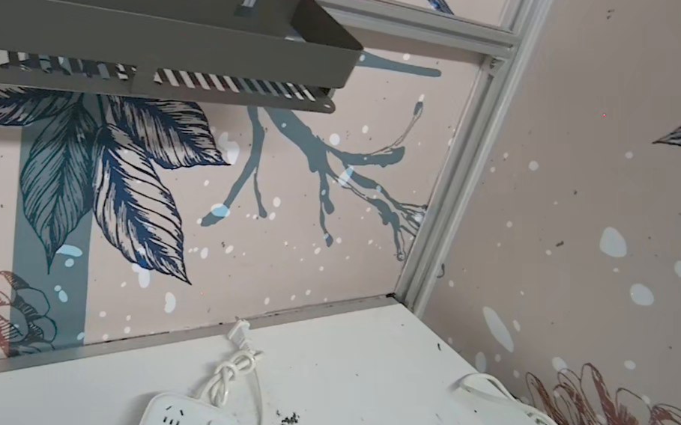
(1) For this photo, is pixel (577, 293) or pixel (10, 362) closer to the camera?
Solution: pixel (10, 362)
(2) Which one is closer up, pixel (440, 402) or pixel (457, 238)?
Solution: pixel (440, 402)
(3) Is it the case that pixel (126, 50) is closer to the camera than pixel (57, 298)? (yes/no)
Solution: yes
